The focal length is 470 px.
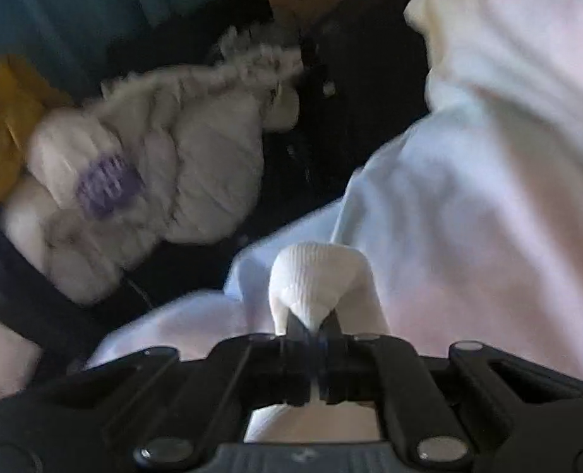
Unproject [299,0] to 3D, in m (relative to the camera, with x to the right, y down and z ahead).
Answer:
(0.018, -0.618, 1.135)

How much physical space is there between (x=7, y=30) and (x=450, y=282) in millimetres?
1149

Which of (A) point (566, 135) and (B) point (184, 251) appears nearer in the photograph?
(A) point (566, 135)

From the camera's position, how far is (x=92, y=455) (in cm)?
5.5

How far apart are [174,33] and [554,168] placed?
38.84 inches

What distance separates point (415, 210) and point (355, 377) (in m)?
0.197

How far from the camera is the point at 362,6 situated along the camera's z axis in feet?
2.149

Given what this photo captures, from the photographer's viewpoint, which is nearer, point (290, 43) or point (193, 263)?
point (193, 263)

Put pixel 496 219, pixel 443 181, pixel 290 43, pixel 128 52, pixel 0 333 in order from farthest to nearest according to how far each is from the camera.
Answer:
1. pixel 290 43
2. pixel 128 52
3. pixel 0 333
4. pixel 443 181
5. pixel 496 219

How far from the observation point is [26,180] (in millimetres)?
729

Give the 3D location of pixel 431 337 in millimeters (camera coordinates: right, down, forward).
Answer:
(67, 50, 220)

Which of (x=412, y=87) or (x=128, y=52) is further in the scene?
(x=128, y=52)

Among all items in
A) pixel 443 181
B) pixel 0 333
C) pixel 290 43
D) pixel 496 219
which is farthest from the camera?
pixel 290 43

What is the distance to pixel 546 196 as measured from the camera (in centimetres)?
24.7

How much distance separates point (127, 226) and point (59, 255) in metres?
0.126

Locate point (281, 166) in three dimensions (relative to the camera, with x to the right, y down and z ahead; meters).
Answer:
(-0.019, -0.129, 0.863)

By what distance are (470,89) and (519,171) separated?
0.128 meters

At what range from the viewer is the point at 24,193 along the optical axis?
719 mm

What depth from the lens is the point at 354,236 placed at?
273 millimetres

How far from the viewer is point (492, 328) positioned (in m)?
0.211

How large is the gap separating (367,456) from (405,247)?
208mm

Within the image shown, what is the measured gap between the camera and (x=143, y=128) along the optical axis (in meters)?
0.748

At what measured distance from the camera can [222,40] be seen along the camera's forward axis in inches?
44.18
